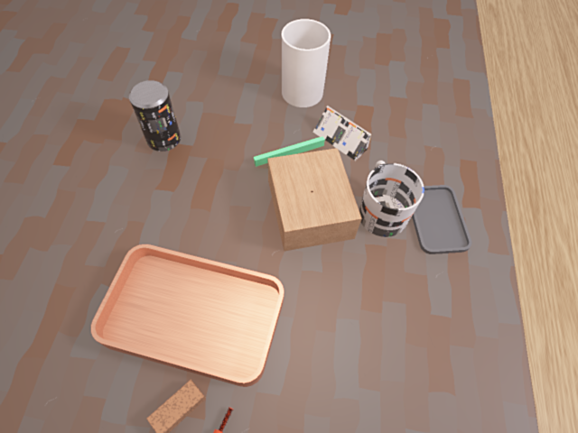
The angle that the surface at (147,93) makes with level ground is 0 deg.
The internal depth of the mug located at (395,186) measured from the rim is 9 centimetres.
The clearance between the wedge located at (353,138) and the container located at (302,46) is 5 centimetres.
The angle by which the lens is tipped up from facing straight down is 31 deg.
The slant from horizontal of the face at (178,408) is 0 deg.
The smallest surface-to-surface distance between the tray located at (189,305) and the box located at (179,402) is 1 centimetre.
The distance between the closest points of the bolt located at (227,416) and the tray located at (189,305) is 3 centimetres.
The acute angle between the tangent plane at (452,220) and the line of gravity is 90 deg.
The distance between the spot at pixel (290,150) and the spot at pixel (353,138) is 12 centimetres.
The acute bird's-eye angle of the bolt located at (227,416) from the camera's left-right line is 66 deg.
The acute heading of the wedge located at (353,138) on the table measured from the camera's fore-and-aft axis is 50 deg.
